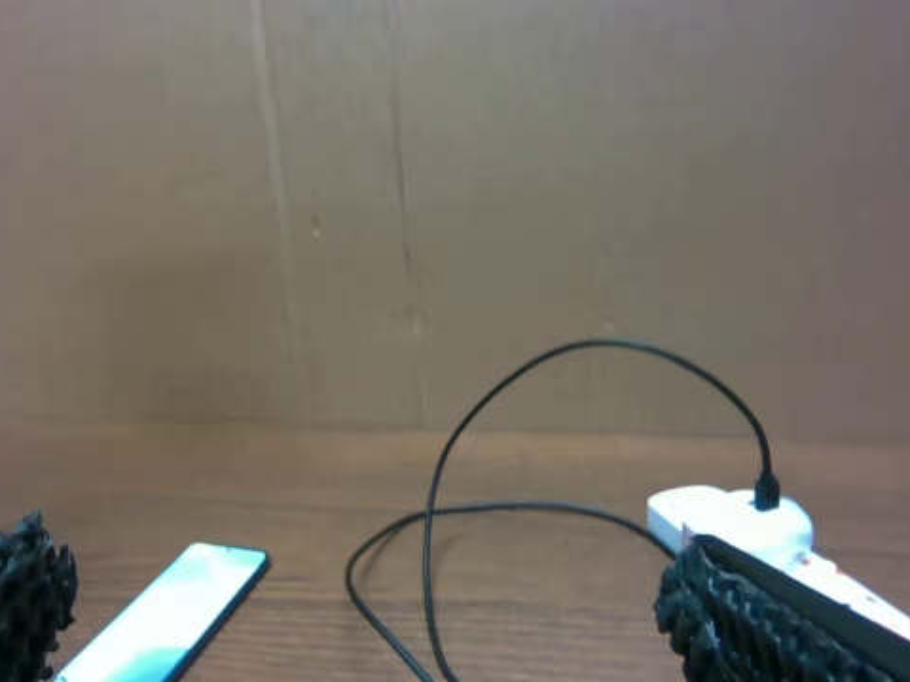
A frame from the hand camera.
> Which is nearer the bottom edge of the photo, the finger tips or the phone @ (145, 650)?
The phone @ (145, 650) is nearer the bottom of the photo than the finger tips.
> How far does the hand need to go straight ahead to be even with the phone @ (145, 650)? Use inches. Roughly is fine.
Around 8 inches forward.
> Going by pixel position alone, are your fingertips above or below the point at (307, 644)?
In the image, the fingertips are above the point at (307, 644).
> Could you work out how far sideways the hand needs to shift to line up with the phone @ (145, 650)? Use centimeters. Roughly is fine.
Maybe 15 centimeters left.
